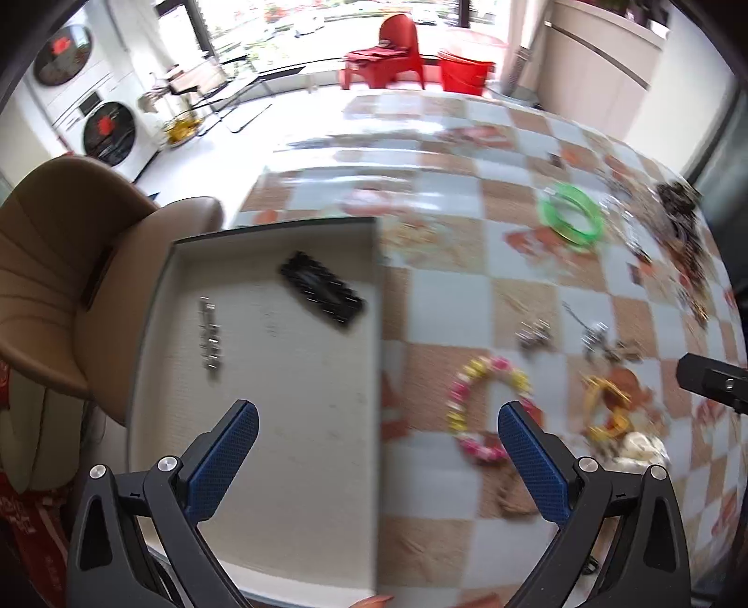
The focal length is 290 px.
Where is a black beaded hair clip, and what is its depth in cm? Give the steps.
Pixel: (321, 293)
Edges: (308, 305), (334, 274)
Size in the image = sqrt((334 - 308)**2 + (305 - 274)**2) = 40 px
Actual size ~ 3.2 cm
Distance from the camera = focal length * actual size / size in the image = 290 * 3.2 / 40 = 23.2 cm
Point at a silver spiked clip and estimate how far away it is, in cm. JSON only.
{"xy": [209, 338], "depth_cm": 22.0}
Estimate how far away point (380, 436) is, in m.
0.189
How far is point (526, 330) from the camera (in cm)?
20.9
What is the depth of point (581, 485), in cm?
5.5
